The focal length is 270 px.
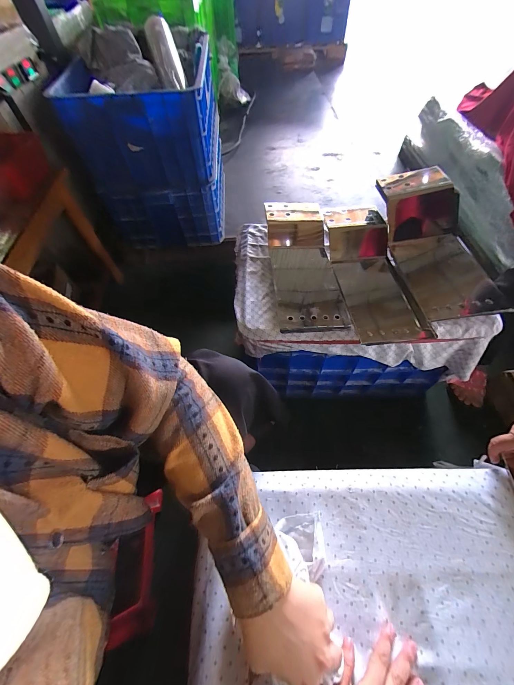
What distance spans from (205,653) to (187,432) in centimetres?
29.4

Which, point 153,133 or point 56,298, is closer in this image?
point 56,298

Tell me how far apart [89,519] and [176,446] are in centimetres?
9.9

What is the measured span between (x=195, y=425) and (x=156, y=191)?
3.012ft

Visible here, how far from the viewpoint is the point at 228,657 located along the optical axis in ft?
1.101

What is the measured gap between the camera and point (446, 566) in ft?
1.243

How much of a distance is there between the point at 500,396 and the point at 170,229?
1.255 meters

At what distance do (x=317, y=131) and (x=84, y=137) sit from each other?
1.491 meters

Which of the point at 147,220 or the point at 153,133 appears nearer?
the point at 153,133

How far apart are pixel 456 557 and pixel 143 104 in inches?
45.17

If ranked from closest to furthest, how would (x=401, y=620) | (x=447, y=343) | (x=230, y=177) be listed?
(x=401, y=620)
(x=447, y=343)
(x=230, y=177)

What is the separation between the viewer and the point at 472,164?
1.150m

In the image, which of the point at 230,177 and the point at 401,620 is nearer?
the point at 401,620

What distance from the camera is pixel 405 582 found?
1.226 ft

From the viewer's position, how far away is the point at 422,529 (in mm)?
400

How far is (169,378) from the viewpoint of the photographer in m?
0.285

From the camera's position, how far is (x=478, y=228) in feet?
3.666

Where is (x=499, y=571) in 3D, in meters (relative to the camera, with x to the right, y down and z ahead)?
(0.336, 0.317, 0.373)

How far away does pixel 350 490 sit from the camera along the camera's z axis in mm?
425

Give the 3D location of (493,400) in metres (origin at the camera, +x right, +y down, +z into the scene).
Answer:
(0.729, 0.178, 0.831)

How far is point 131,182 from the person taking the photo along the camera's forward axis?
2.941 ft

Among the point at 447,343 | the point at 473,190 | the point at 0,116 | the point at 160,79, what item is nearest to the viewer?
the point at 447,343

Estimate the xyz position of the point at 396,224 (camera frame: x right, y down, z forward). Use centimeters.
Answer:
(57.0, -48.2, 109.8)
